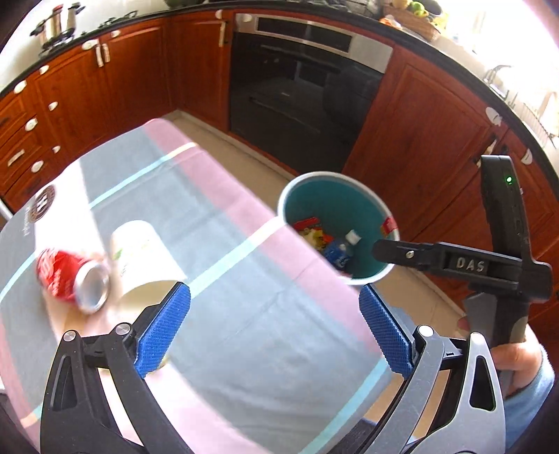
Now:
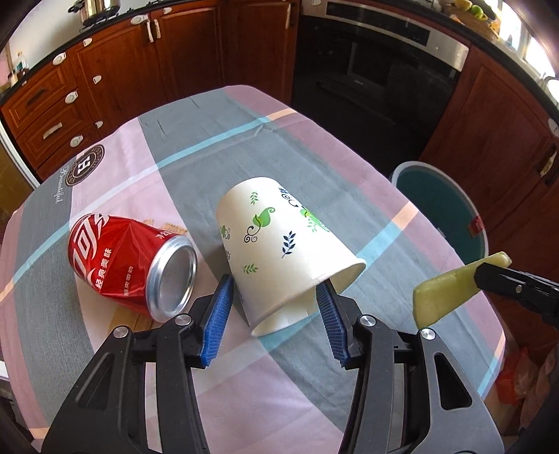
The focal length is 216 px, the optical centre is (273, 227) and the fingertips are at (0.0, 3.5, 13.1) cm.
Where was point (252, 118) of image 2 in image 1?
[157, 157]
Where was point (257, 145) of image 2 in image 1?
[155, 183]
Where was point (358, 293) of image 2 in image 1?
[207, 297]
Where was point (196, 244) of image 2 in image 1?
[109, 265]
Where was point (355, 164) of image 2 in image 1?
[227, 190]
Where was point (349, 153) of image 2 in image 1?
[225, 180]
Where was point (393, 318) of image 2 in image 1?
[236, 318]
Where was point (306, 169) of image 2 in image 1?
[185, 201]
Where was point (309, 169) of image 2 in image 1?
[187, 201]
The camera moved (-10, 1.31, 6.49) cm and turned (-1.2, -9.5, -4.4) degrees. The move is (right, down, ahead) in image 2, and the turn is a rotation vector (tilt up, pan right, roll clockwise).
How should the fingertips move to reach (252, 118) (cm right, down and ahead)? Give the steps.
In image 1: (157, 157)
Lens distortion: too large to triangulate
Depth ≈ 26.3 cm
Right of the camera ≈ -2.8 cm
Down from the camera ≈ -14.6 cm
From the fingertips = (right, down, depth) - fingertips = (-2.8, -14.6, 26.3) - (0.0, 3.5, 13.1) = (-2.8, -18.1, 13.2) cm
Would the fingertips close on that exact spot? no
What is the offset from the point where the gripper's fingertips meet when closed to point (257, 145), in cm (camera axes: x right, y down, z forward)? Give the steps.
In image 1: (155, 183)
Lens distortion: too large to triangulate
Depth ≈ 23.2 cm
Right of the camera ≈ -1.8 cm
Down from the camera ≈ -9.3 cm
From the fingertips = (right, down, depth) - fingertips = (-1.8, -9.3, 23.2) - (0.0, 3.5, 13.1) = (-1.8, -12.8, 10.1) cm
Would the fingertips close on that exact spot? no
